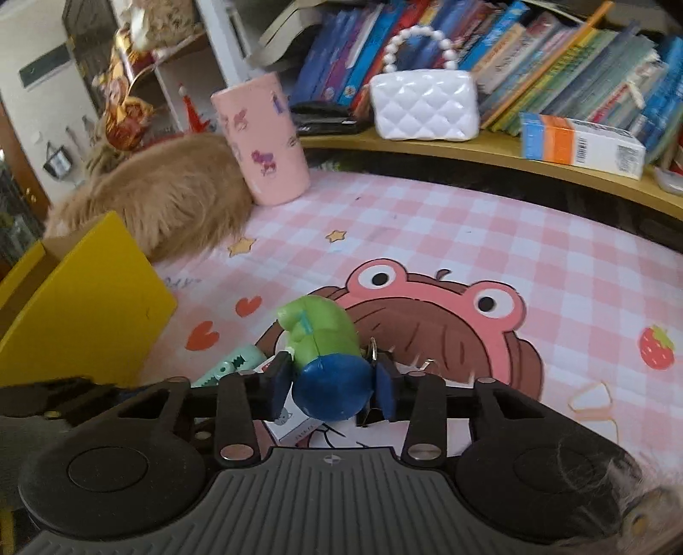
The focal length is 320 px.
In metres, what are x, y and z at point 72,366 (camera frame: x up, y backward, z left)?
(-0.062, -0.176, 0.195)

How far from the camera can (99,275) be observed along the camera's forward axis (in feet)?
0.68

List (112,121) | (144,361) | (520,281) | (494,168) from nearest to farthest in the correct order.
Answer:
(520,281)
(144,361)
(494,168)
(112,121)

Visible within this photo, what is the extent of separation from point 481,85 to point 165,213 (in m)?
0.41

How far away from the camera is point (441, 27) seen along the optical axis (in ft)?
0.88

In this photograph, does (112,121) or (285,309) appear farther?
(112,121)

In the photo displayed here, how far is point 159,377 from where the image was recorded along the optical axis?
0.23 meters

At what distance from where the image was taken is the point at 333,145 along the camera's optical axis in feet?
1.38

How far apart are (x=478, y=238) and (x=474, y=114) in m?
0.15

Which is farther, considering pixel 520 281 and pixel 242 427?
pixel 520 281

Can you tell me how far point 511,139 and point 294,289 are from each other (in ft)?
0.99

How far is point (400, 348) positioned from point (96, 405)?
0.19 meters

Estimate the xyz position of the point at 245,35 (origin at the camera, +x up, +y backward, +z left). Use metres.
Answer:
(0.398, -0.382, 0.137)

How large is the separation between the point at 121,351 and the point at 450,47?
0.45 meters

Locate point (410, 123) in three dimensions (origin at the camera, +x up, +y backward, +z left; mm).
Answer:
(187, -328, -92)

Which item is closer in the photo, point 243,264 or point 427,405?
point 427,405

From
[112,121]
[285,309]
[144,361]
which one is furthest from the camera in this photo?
[112,121]

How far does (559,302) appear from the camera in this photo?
0.19 metres

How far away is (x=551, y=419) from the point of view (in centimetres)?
5.9

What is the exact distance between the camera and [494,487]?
0.04m

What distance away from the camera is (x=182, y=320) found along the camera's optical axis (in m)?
0.28

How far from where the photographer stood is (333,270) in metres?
0.27

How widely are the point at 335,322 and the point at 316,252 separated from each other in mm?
155
